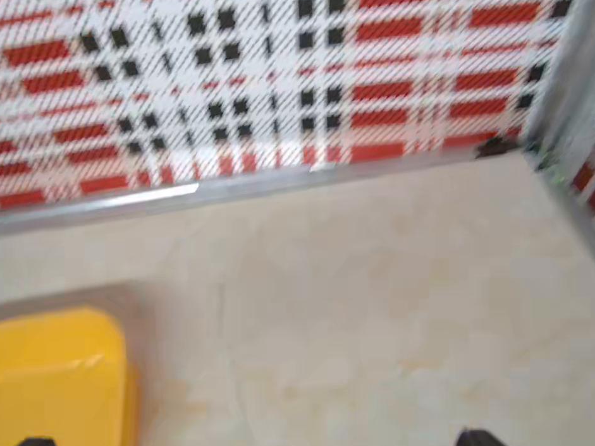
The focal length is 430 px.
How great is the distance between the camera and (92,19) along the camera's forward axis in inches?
15.41

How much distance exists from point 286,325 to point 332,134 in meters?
0.238

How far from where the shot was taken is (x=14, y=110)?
44.2 centimetres

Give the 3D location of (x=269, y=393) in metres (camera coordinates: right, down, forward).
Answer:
(-0.027, 0.139, 0.372)

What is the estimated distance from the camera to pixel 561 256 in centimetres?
45.8

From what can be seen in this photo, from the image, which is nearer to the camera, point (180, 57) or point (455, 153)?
point (180, 57)

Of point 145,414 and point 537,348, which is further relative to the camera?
point 537,348

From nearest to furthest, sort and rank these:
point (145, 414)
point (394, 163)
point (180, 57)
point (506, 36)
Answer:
1. point (145, 414)
2. point (180, 57)
3. point (506, 36)
4. point (394, 163)

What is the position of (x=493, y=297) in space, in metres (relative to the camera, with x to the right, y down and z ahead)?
(0.183, 0.066, 0.429)

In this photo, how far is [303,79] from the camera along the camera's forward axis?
0.482 m

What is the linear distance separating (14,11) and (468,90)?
0.485 metres

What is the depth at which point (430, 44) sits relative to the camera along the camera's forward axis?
0.475 m

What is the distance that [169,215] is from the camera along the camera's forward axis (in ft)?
1.650

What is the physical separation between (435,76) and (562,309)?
257mm

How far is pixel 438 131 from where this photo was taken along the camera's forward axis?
55.2 centimetres

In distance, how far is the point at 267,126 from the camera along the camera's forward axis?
1.706ft

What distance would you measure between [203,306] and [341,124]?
0.867ft

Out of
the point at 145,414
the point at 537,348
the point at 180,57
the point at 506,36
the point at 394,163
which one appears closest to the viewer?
the point at 145,414

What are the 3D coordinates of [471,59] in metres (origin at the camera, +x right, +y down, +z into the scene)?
(0.186, -0.166, 0.492)

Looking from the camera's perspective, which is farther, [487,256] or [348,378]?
[487,256]

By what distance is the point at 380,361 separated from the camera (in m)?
0.390

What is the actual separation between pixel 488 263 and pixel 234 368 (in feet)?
0.889

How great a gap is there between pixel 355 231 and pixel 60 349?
316 mm
